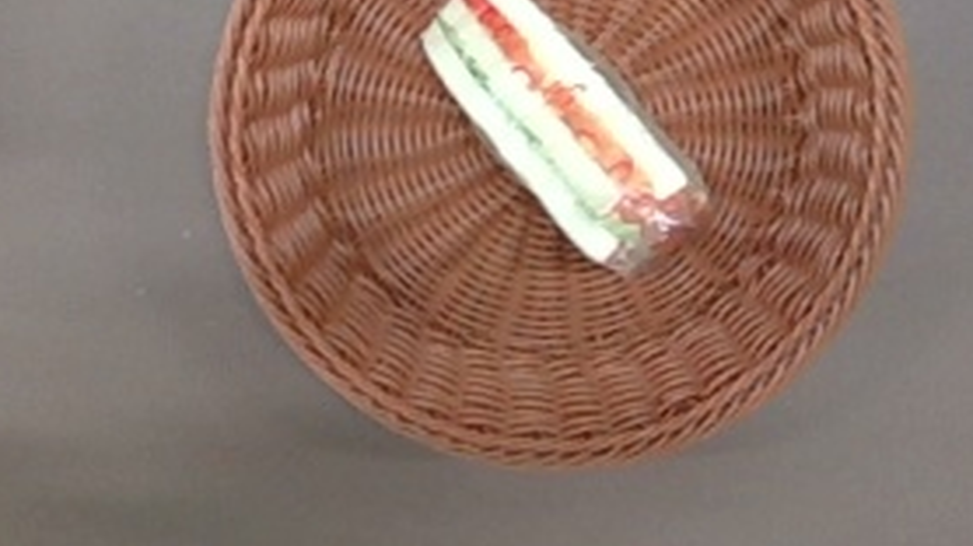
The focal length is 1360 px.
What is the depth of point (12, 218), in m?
0.639
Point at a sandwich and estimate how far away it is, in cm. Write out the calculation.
Pixel: (554, 117)
Endpoints: (505, 160), (606, 74)
Size in the image = √((606 - 505)² + (160 - 74)²) = 133 px
Actual size ≈ 5.2 cm
Depth = focal length · actual size / size in the image = 1360 · 5.2 / 133 = 53.2 cm
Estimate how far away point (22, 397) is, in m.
0.655
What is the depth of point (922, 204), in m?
0.629
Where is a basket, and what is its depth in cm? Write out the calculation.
Pixel: (334, 302)
Endpoints: (211, 119), (908, 119)
Size in the image = 908 - 211 = 697 px
Actual size ≈ 29.0 cm
Depth = focal length · actual size / size in the image = 1360 · 29.0 / 697 = 56.6 cm
